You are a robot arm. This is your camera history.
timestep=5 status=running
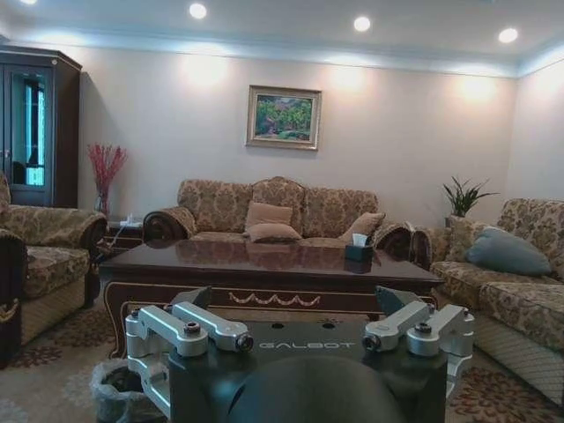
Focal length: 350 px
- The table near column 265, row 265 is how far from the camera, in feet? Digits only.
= 5.9
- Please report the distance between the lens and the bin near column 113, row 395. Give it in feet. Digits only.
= 3.4
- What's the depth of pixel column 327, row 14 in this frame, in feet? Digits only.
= 10.6
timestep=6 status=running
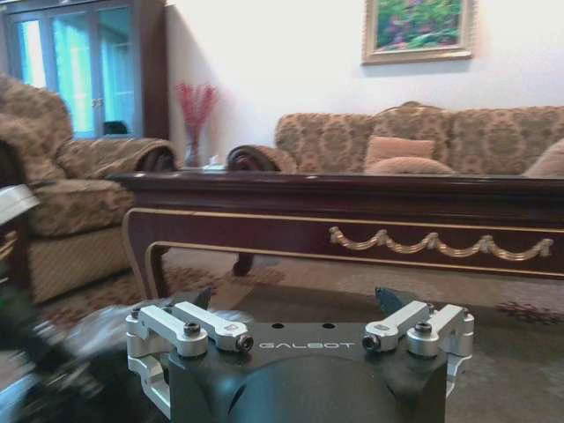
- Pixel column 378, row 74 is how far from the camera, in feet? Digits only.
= 9.0
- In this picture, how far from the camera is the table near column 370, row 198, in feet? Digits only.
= 2.6
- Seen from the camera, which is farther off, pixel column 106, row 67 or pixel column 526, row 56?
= pixel column 106, row 67
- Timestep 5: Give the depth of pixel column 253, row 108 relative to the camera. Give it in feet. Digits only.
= 12.4
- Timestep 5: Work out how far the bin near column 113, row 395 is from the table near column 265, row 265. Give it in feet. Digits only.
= 3.1
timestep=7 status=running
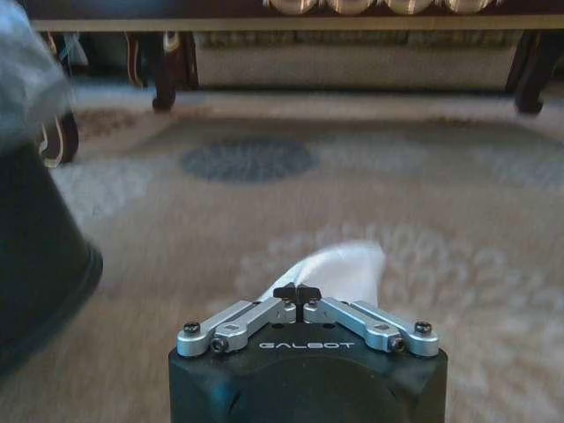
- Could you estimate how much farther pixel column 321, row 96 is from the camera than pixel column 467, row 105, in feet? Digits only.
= 0.8
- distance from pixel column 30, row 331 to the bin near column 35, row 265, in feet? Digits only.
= 0.2
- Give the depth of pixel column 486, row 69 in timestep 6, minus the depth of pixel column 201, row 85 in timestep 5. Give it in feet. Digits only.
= -4.0
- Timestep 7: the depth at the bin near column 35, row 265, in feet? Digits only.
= 1.0
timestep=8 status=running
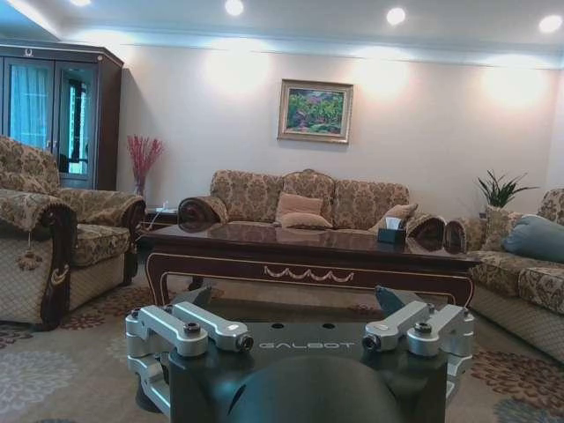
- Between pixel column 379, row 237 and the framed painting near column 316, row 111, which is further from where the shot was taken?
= framed painting near column 316, row 111
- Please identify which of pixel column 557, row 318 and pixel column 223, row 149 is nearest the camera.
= pixel column 557, row 318
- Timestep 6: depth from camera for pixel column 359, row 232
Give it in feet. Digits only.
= 2.7
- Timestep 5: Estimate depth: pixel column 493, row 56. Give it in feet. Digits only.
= 12.4
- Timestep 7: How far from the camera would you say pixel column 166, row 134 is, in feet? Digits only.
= 3.8
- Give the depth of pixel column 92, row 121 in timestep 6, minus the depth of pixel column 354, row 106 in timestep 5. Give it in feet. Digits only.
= -2.0
